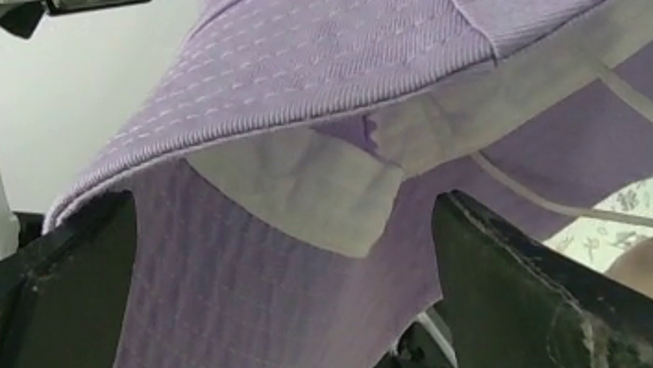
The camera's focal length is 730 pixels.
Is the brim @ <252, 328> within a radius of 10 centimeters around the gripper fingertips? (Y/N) Y
